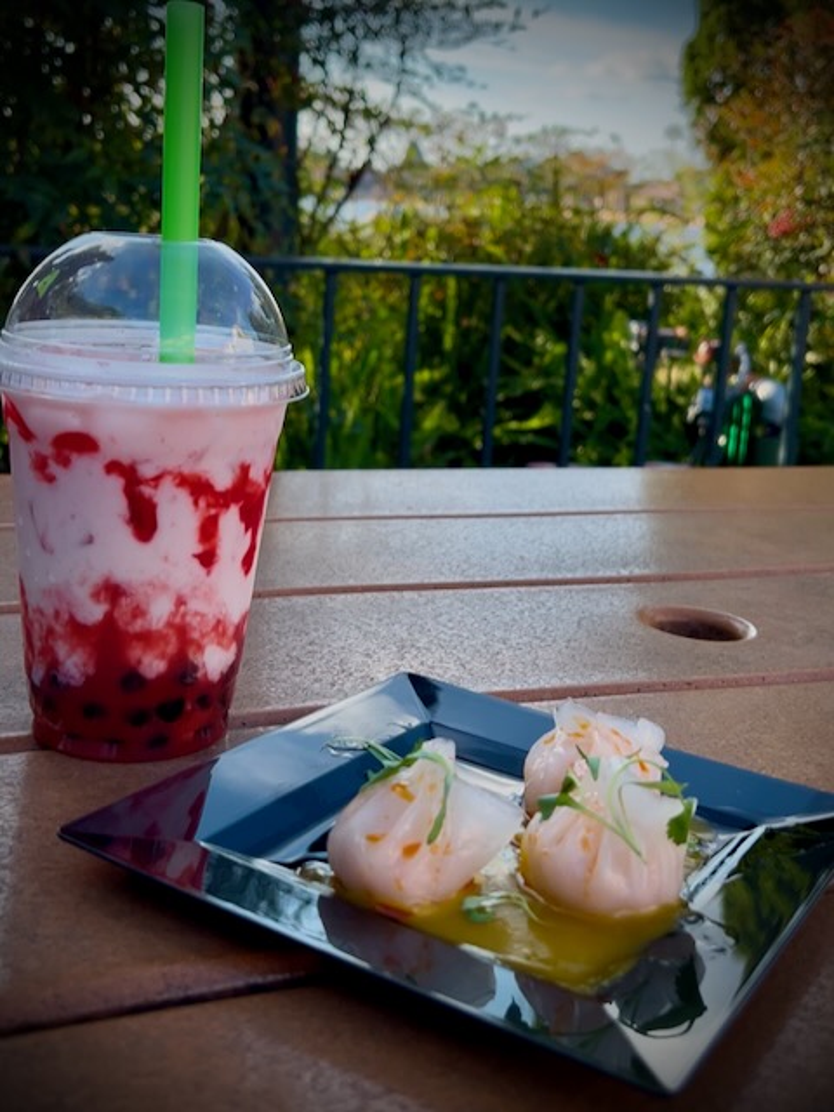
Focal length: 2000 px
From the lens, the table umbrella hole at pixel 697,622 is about 81.7 cm away.
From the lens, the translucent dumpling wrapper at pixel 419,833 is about 53.2 cm away.
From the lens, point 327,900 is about 52.9 cm away.
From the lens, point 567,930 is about 52.6 cm away.
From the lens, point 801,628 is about 80.9 cm away.
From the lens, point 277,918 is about 51.9 cm away.
